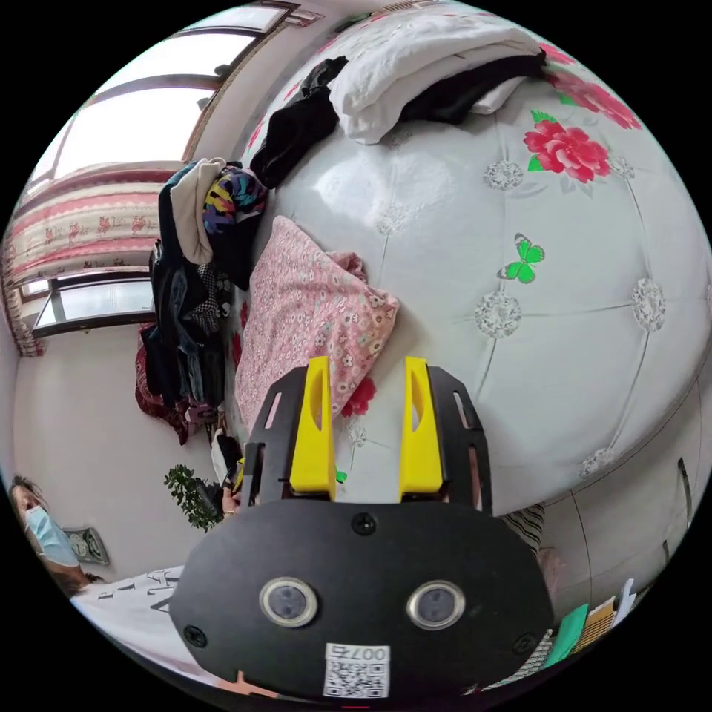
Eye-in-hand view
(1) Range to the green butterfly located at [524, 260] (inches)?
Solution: The green butterfly located at [524, 260] is at a depth of 4.1 inches.
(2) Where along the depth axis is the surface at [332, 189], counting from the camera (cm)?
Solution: The surface at [332, 189] is at a depth of 23.3 centimetres.
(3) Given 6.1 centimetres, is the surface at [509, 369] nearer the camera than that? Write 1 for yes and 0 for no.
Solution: 0
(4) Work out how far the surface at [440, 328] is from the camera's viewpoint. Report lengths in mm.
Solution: The surface at [440, 328] lies at roughly 157 millimetres from the camera.
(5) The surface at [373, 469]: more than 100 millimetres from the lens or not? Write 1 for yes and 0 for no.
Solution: 1
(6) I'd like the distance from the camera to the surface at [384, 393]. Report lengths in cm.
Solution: The surface at [384, 393] is at a depth of 19.8 centimetres.
